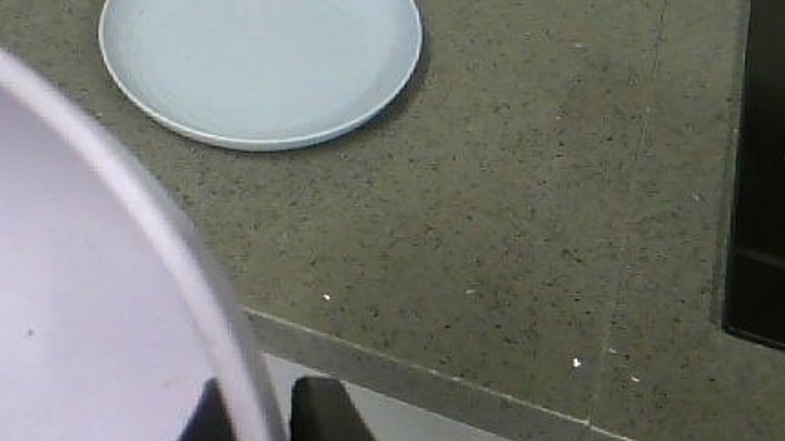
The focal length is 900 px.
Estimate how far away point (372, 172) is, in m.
0.536
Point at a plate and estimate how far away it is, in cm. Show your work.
Pixel: (250, 37)
Endpoints: (99, 38), (421, 38)
Apparent size = 421 - 99 = 322 px
Actual size: about 22.0 cm
Depth = focal length * actual size / apparent size = 900 * 22.0 / 322 = 61.5 cm
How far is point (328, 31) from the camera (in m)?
0.651
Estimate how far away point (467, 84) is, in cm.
62.8
